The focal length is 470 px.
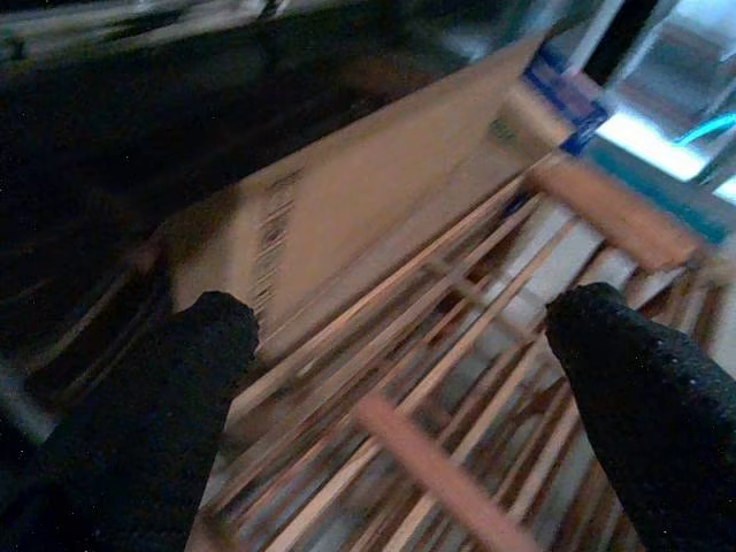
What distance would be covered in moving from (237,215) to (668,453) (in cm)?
16.9

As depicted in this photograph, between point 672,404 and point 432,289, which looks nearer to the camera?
point 672,404

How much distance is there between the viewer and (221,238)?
0.644 ft

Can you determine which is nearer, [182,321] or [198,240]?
[182,321]

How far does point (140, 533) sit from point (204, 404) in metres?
0.02

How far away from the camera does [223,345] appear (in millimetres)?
83

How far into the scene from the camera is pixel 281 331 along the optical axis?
392 mm

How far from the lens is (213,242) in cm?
19.4

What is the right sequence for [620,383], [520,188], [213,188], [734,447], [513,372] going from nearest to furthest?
1. [734,447]
2. [620,383]
3. [213,188]
4. [513,372]
5. [520,188]

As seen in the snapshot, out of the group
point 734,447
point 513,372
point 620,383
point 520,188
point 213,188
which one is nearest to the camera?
point 734,447

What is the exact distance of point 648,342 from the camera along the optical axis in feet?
0.23

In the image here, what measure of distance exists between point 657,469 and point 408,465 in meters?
0.25

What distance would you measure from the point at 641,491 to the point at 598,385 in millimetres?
18

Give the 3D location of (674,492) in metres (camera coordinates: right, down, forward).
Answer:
(0.042, 0.030, 0.063)

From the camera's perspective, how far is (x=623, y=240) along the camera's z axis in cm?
49.6

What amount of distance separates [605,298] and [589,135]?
0.71 metres

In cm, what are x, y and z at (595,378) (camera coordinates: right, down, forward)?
(4.1, 1.9, 8.3)

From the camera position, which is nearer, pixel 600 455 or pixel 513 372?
pixel 600 455

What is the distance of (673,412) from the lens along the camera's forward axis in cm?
6.3

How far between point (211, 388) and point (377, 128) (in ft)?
0.66

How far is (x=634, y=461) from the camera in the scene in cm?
7.1

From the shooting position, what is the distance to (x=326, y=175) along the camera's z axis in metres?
0.24

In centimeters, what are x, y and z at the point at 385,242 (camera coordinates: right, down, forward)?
(1.8, -3.0, 48.8)
